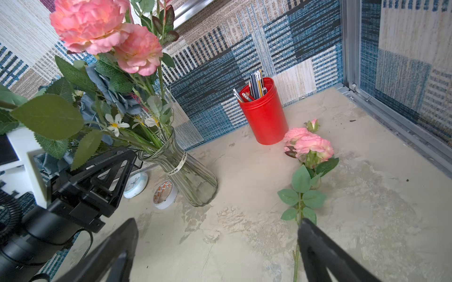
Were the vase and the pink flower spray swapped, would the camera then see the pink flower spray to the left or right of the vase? left
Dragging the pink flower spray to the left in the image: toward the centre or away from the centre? toward the centre
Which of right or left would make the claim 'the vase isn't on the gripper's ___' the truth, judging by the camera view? right
